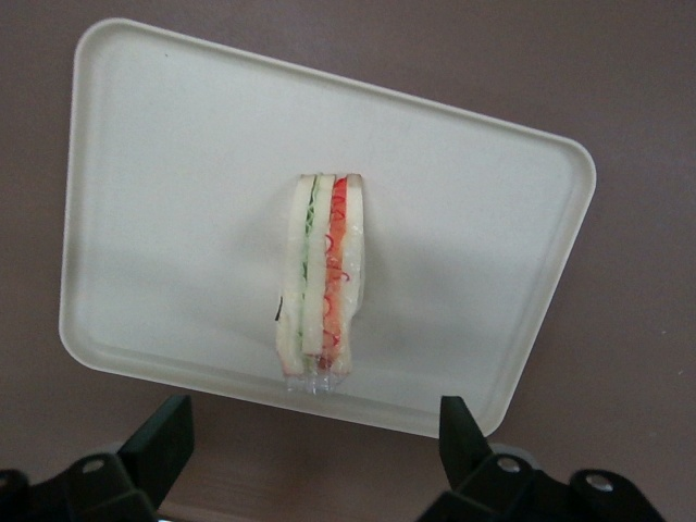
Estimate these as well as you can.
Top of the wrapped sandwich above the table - 96 mm
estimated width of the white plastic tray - 270 mm
